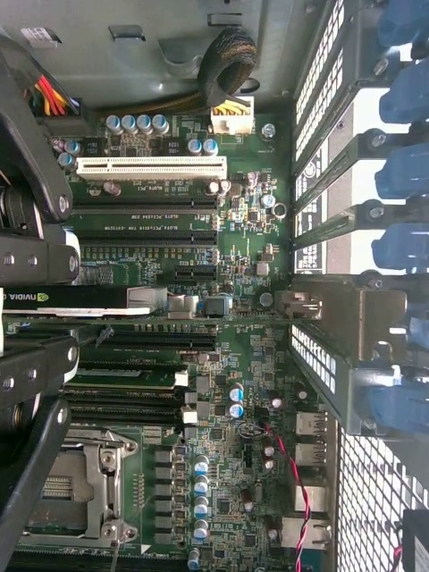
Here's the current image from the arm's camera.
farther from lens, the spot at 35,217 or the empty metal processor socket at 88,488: The empty metal processor socket at 88,488.
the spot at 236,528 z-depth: 8.5 in.
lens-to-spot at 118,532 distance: 8.5 in.
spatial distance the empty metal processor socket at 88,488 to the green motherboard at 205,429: 3.2 in.
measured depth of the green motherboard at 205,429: 8.5 in.
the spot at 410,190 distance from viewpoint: 3.5 in.
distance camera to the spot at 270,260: 8.2 in.
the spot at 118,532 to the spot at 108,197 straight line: 8.1 in.
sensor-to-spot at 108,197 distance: 8.3 in.
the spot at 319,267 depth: 8.2 in.
